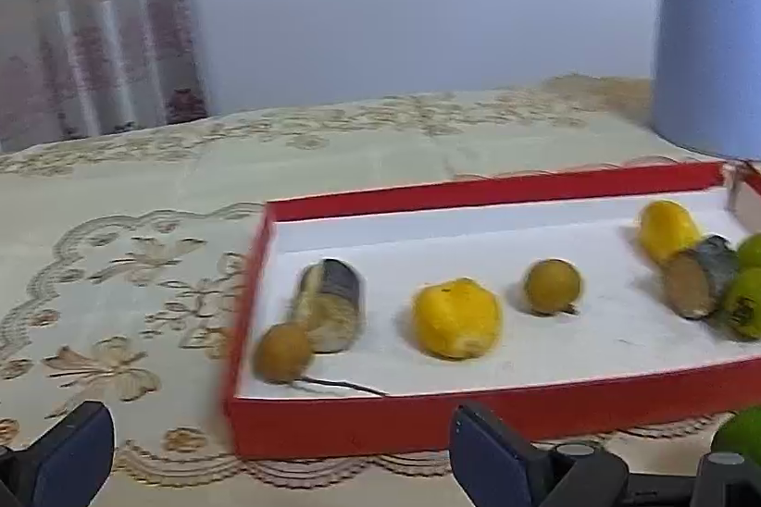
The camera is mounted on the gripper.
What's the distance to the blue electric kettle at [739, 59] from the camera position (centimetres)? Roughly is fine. around 46 cm
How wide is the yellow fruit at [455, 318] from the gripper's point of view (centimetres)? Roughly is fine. around 4 cm
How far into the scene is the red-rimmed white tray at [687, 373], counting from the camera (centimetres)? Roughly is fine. around 24 cm
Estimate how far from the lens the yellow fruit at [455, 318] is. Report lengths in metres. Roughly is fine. around 0.31 m
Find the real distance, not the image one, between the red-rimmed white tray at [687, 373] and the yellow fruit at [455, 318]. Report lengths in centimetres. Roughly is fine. around 11 cm
